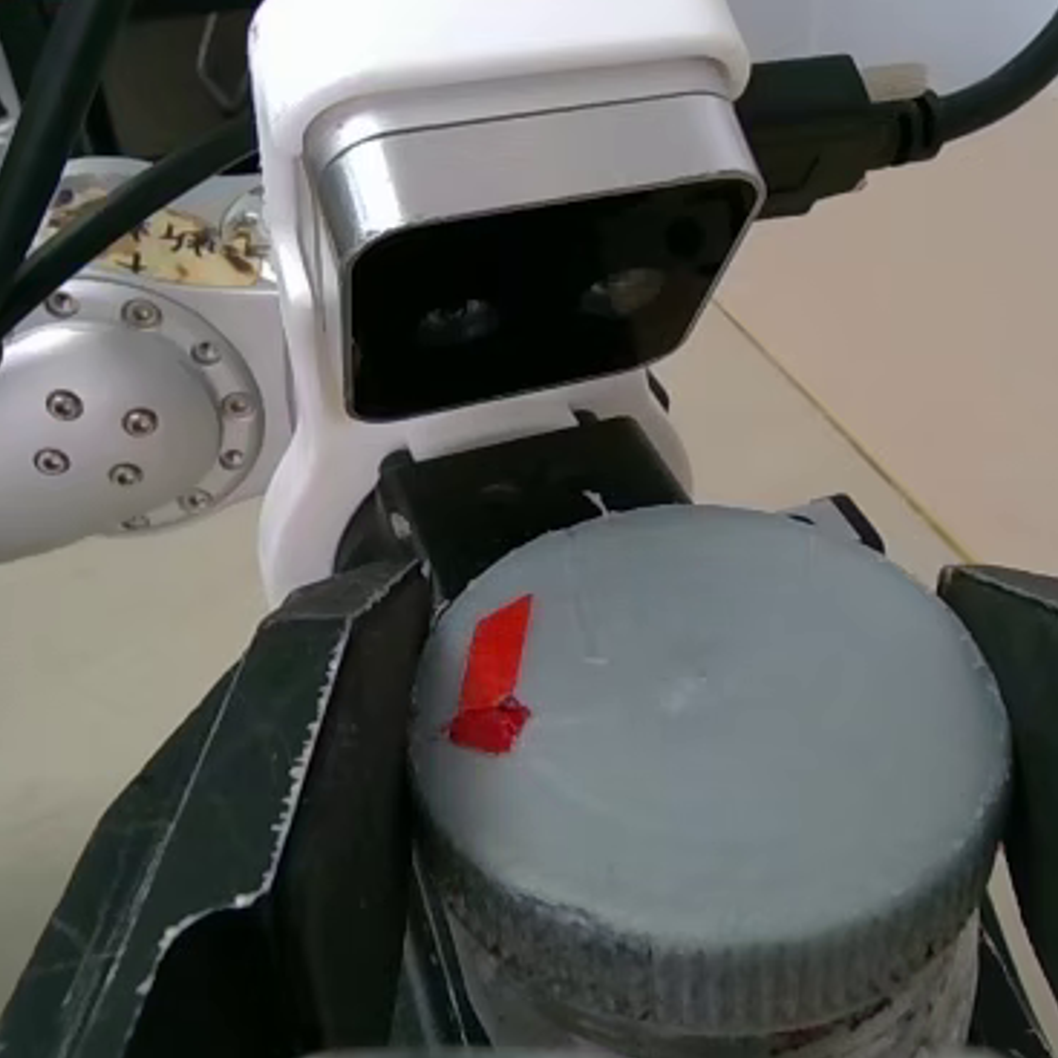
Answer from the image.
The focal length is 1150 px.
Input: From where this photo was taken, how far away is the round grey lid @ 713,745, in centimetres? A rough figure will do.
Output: 9cm
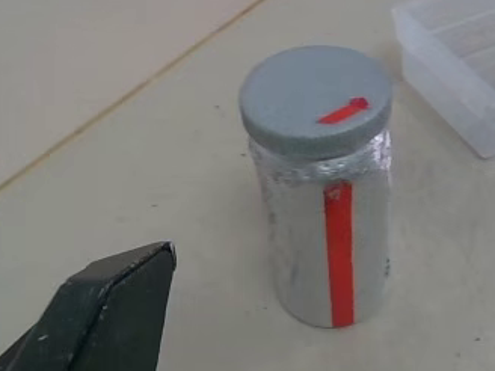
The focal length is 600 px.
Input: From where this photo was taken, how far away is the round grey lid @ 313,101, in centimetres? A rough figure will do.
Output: 18cm
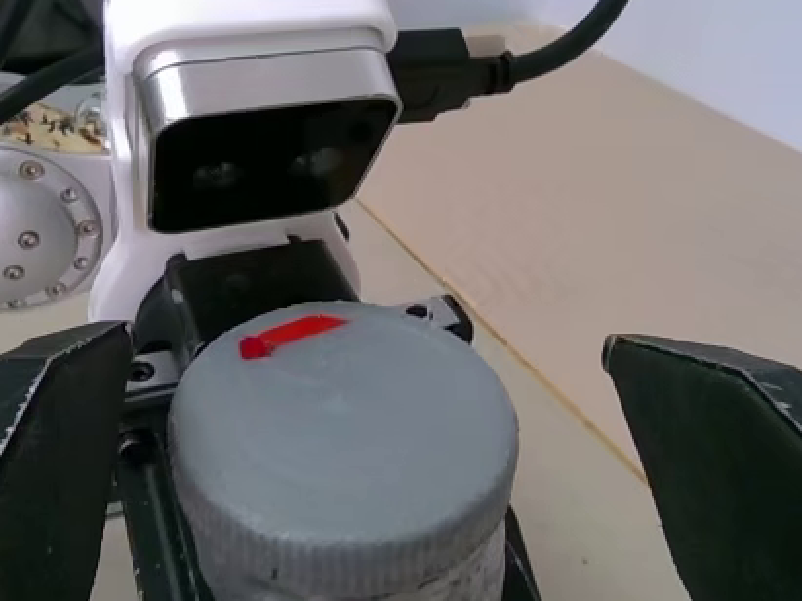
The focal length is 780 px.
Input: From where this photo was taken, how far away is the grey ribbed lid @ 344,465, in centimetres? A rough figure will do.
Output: 9cm
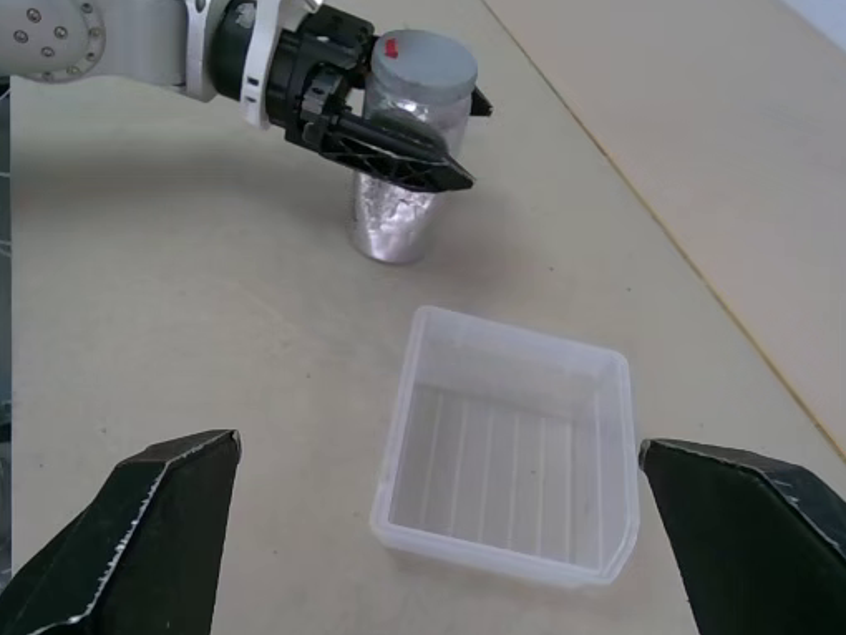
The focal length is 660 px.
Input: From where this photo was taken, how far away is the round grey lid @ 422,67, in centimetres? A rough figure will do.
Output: 30cm
